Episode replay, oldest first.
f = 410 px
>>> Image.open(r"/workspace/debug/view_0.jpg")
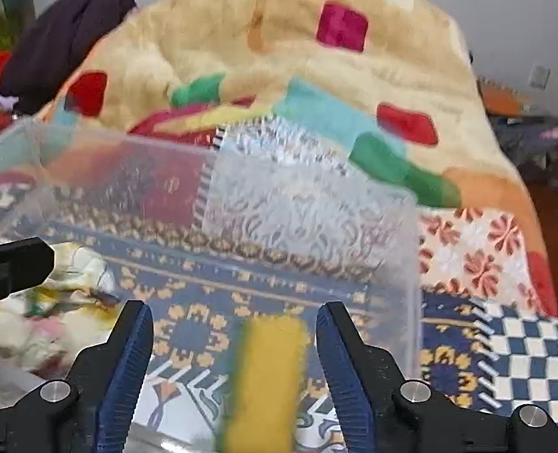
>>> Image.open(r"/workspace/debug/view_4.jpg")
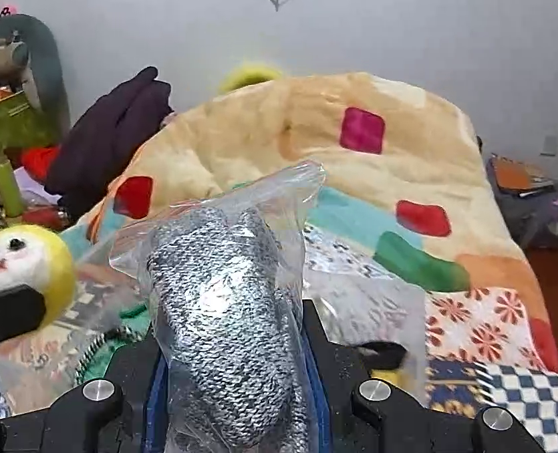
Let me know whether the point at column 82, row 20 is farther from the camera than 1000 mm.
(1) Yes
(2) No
(1) Yes
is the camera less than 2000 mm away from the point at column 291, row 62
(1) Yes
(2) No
(1) Yes
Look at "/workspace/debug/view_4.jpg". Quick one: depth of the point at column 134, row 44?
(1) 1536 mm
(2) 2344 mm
(1) 1536 mm
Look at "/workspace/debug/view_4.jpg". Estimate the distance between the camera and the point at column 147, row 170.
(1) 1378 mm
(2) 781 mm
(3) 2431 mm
(2) 781 mm
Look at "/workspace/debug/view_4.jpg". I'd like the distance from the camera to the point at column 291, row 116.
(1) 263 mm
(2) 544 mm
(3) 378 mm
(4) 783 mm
(4) 783 mm
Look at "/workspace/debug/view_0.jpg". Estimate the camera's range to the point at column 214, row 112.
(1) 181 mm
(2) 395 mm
(2) 395 mm
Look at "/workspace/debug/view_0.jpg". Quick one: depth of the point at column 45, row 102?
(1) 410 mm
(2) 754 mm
(2) 754 mm
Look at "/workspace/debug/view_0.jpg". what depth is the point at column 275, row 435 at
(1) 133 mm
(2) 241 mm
(1) 133 mm
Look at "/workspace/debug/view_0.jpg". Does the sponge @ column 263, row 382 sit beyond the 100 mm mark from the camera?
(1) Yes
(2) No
(1) Yes
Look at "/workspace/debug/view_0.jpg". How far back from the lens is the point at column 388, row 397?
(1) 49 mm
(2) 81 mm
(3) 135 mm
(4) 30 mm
(2) 81 mm
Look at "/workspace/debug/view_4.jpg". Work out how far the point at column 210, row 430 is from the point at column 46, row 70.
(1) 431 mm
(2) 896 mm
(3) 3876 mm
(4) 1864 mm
(4) 1864 mm
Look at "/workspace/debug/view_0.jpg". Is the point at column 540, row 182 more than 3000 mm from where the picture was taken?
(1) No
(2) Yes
(1) No
